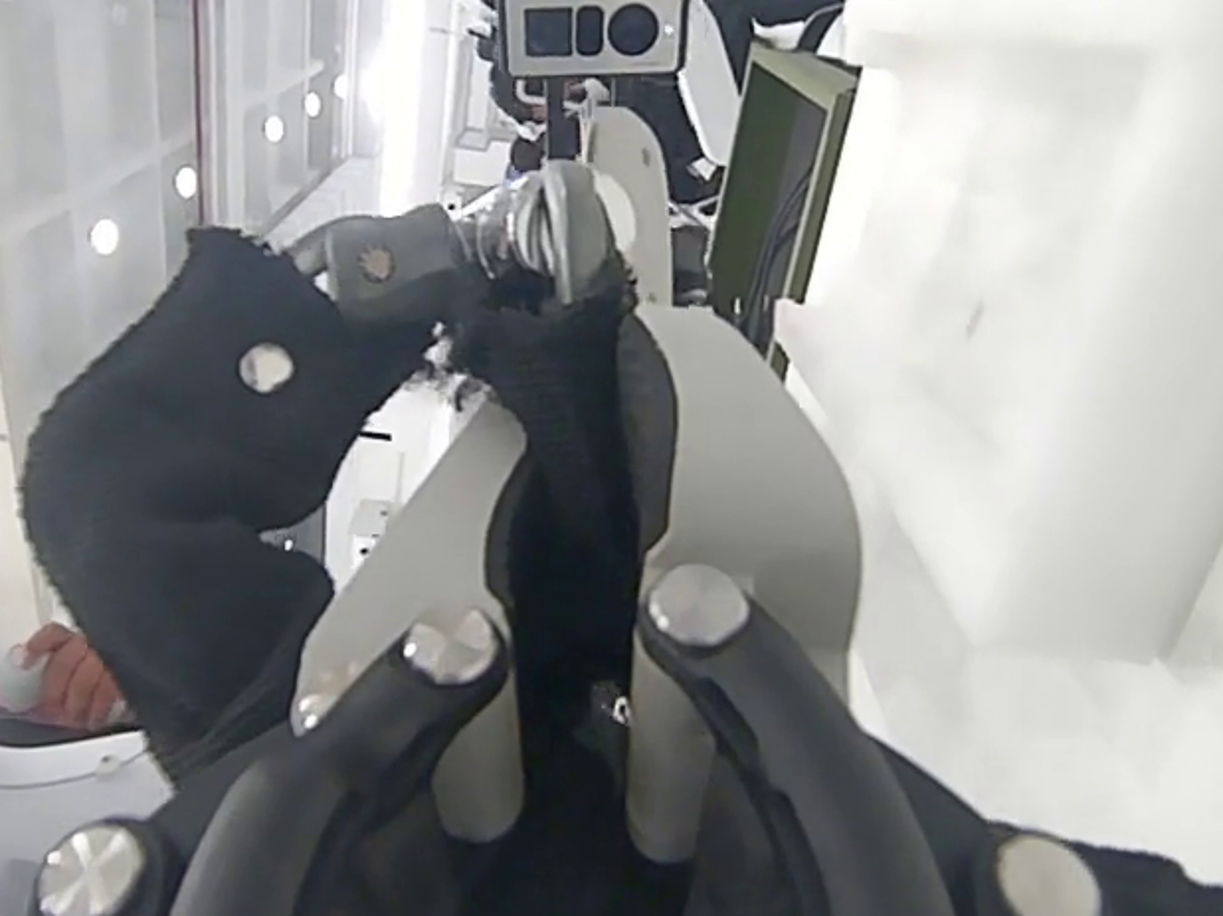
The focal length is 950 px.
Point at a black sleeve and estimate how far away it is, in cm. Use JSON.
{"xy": [159, 471], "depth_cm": 11.0}
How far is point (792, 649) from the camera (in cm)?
8.4
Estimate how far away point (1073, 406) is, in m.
0.21
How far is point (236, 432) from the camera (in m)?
0.11
